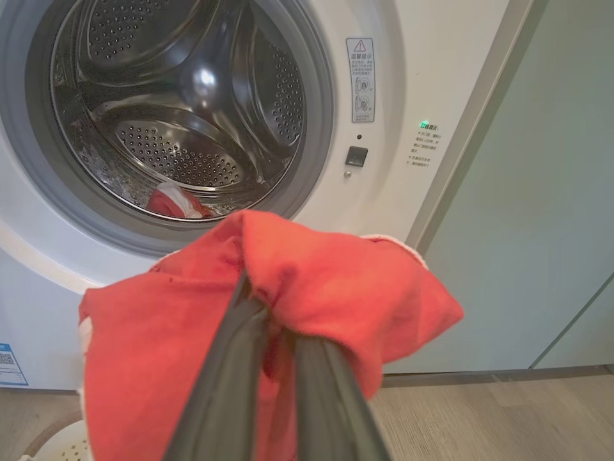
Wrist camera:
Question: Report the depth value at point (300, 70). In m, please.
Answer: 0.296 m

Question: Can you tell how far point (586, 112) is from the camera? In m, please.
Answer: 0.369 m

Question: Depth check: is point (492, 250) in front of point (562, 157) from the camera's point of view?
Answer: no

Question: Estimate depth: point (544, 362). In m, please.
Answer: 0.703 m

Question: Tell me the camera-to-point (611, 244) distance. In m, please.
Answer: 0.520 m

